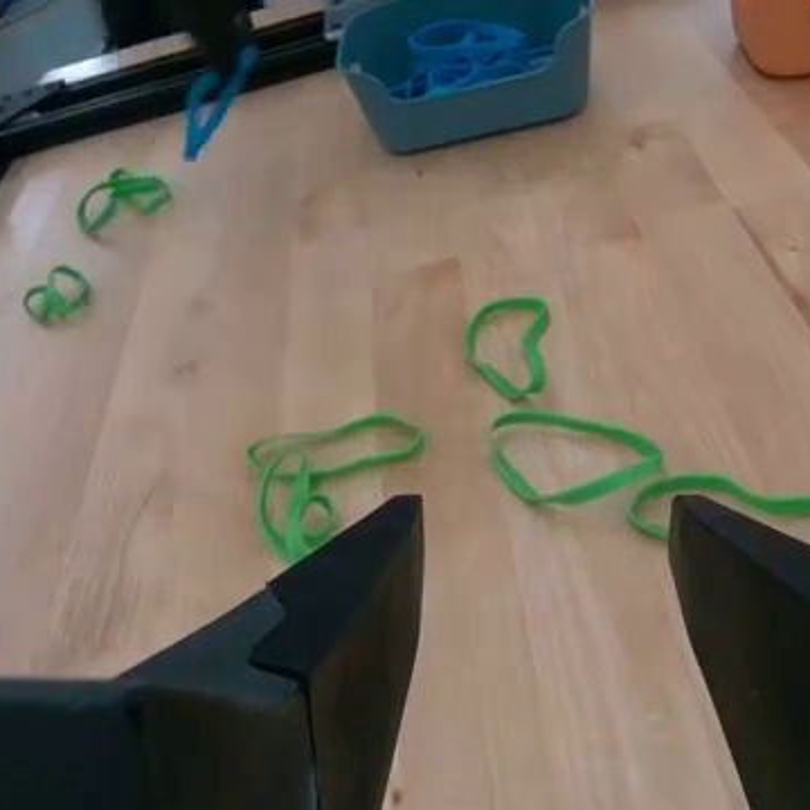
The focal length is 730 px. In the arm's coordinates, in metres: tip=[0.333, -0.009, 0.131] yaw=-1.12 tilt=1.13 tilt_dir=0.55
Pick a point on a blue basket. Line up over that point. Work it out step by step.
Blue basket: at (541, 97)
Spot straight below the gripper: (623, 808)
Error right in the picture ≈ 0.004 m
Error up in the picture ≈ 0.373 m
Picture right, in the arm's axes = (cos(yaw), sin(yaw)) = (cos(-1.12), sin(-1.12)) = (0.436, -0.900)
Picture up, in the arm's axes = (-sin(yaw), cos(yaw)) = (0.900, 0.436)
Move = error right × picture right + error up × picture up = 0.004 × (0.436, -0.900) + 0.373 × (0.900, 0.436) = (0.337, 0.159) m
Goal = tip + move = (0.333, -0.009) + (0.337, 0.159) = (0.670, 0.150) m
Distance to move = √(0.337² + 0.159²) = 0.373 m
Lined up before the move (within 0.02 m)? 0.373 ≥ 0.02, so no
